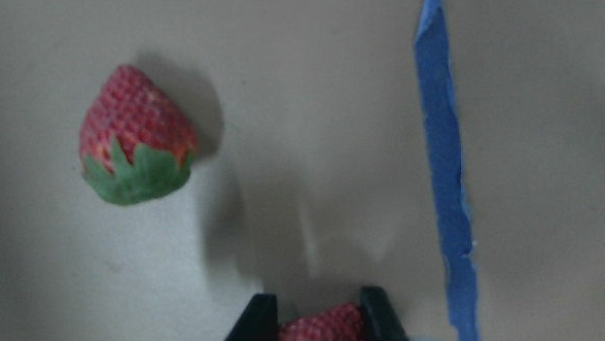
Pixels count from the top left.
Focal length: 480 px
finger alignment to the strawberry near x=137, y=139: Left by 4.7 centimetres, up by 6.3 centimetres.
